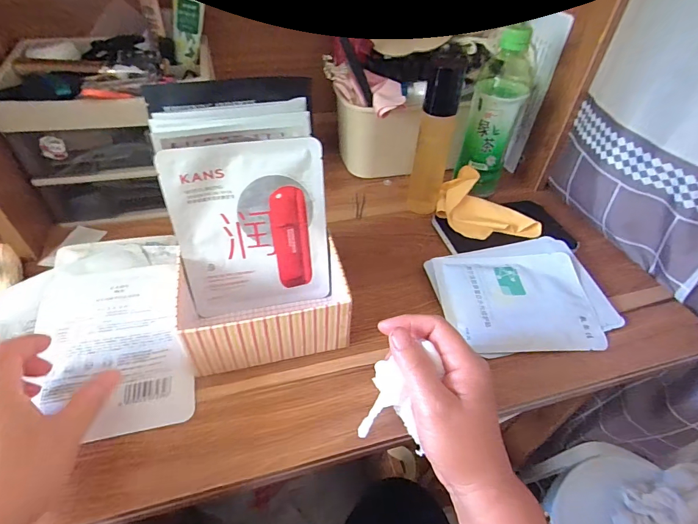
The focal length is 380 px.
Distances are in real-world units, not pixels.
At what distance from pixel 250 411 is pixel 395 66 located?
45.2 cm

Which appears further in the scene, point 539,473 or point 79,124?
point 539,473

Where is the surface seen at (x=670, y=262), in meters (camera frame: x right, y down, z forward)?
(0.355, 0.000, 0.420)

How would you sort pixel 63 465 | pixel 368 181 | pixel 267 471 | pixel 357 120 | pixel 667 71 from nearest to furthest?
pixel 63 465
pixel 267 471
pixel 667 71
pixel 357 120
pixel 368 181

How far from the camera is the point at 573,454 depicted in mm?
616

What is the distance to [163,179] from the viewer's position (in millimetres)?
310

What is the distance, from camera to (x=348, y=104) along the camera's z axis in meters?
0.518

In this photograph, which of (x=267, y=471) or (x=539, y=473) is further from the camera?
(x=539, y=473)

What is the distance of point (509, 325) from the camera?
1.249ft

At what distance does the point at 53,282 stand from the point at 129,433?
182 millimetres

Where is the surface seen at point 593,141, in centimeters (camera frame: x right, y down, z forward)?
(29.3, -14.4, 45.6)

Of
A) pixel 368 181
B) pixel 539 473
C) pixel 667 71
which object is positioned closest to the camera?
pixel 667 71

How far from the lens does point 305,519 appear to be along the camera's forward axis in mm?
852

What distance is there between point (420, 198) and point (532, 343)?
235 millimetres

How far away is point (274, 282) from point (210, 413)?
0.426 ft

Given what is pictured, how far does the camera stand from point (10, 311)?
0.352 m

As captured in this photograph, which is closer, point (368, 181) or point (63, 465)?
point (63, 465)

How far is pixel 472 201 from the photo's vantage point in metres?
0.508

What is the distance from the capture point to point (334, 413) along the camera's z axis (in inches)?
12.59

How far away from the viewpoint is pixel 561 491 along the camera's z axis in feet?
1.842

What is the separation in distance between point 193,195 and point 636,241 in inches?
19.46

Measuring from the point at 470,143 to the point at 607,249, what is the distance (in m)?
0.216

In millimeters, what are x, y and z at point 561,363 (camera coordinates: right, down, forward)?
(206, 98, 371)
